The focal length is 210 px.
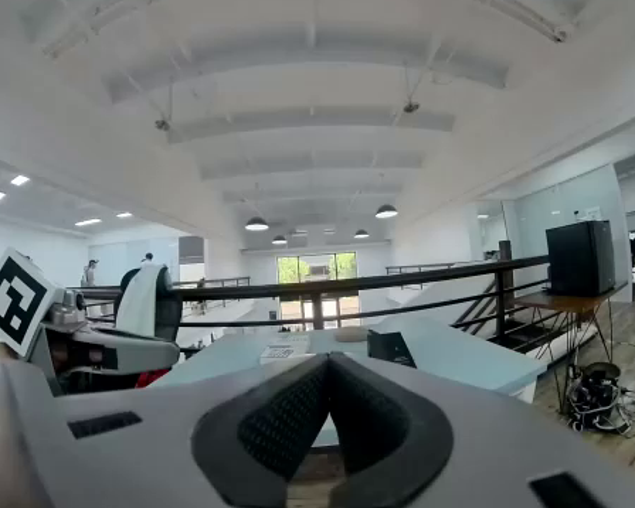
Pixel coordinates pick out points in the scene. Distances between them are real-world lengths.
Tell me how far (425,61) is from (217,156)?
4238 millimetres

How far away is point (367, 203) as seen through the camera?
21.284 feet

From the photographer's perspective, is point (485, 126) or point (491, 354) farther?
point (485, 126)

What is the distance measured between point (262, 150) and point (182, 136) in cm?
164.2

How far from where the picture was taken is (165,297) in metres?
1.05

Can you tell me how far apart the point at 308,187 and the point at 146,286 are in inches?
200.85

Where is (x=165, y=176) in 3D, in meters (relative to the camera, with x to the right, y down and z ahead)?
(-3.199, -1.600, 3.845)

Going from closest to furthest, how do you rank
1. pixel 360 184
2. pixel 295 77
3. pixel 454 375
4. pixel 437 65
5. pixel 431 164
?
pixel 454 375 → pixel 437 65 → pixel 295 77 → pixel 431 164 → pixel 360 184

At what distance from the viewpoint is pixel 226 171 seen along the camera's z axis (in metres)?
4.68

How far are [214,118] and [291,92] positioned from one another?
143.6 centimetres

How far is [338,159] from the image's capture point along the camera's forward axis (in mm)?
4740

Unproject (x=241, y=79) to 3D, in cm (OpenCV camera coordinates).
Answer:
(-112.6, -249.0, 249.3)

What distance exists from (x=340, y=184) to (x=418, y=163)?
2152 mm

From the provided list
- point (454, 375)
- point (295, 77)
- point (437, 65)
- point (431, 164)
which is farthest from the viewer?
point (431, 164)

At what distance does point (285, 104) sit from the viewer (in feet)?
10.32

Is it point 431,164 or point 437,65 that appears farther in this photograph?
point 431,164

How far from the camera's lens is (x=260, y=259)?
6.77m

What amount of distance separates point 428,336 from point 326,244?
5.75 meters

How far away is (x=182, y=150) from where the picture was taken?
12.658 feet

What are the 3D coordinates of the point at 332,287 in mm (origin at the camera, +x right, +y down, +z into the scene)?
(91, 211, 1313)

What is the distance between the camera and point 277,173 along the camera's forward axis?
4929 millimetres

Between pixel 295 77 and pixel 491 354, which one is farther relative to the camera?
pixel 295 77

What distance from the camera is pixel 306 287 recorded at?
1.31m
